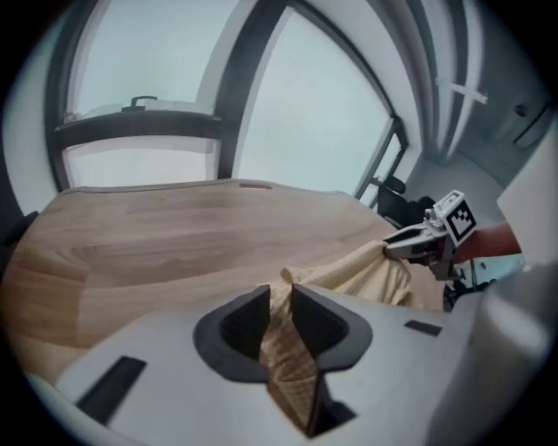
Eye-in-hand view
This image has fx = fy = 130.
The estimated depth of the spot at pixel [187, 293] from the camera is 125 mm.
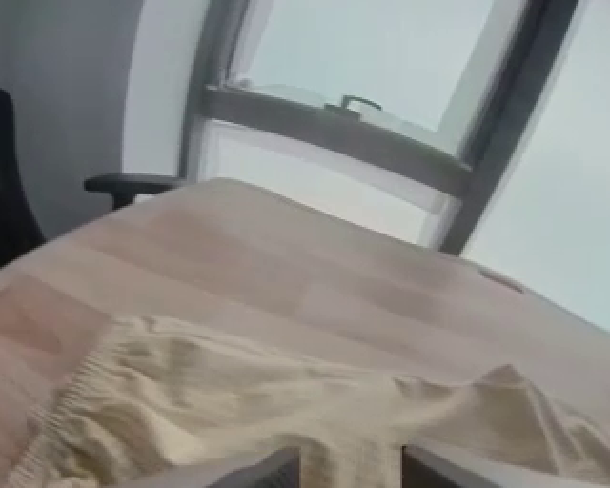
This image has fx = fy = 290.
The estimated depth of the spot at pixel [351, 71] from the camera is 851 mm.
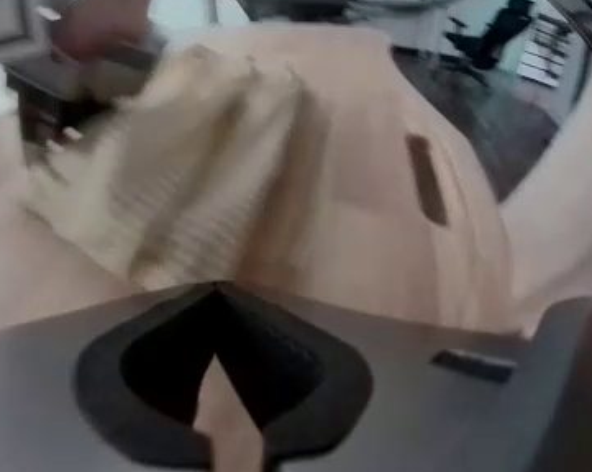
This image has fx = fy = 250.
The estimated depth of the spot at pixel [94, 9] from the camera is 78 mm.
